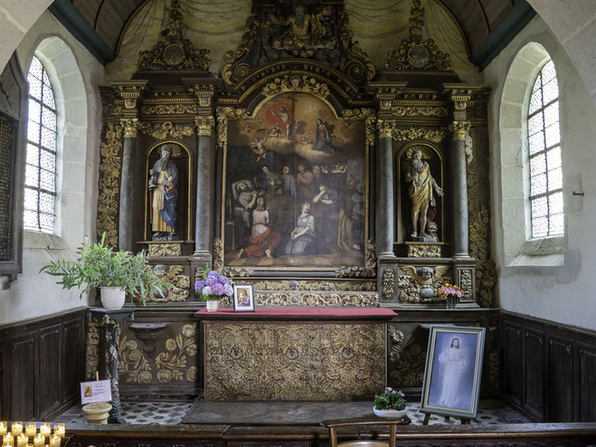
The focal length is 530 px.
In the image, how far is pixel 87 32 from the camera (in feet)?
23.3

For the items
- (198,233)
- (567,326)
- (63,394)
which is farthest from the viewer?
(198,233)

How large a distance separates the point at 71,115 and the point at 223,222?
8.42 feet

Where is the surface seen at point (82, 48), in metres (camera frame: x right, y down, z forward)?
(-2.97, -2.42, 7.26)

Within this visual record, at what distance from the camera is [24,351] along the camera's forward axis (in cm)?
560

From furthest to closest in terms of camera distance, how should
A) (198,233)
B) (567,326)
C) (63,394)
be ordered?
(198,233) → (63,394) → (567,326)

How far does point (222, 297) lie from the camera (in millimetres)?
6785

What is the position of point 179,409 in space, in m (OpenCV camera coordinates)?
(-1.51, 2.37, 6.72)

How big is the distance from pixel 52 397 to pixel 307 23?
20.2 feet

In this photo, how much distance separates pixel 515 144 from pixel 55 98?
636cm

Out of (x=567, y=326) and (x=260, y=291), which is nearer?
(x=567, y=326)

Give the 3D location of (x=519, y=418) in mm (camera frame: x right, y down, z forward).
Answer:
(2656, 2336, 6329)

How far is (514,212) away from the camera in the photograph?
7.27 metres

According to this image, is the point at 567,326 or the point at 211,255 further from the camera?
the point at 211,255

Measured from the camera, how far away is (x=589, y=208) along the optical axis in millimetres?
5217

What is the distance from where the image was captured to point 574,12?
3.07 m

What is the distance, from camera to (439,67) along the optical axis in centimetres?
792

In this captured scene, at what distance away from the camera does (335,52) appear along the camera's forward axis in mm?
7997

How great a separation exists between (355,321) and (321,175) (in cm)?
237

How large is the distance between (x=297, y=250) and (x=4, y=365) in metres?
4.00

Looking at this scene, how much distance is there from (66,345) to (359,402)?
3.72 metres

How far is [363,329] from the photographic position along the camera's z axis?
662 centimetres

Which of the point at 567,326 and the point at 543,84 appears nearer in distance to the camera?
the point at 567,326
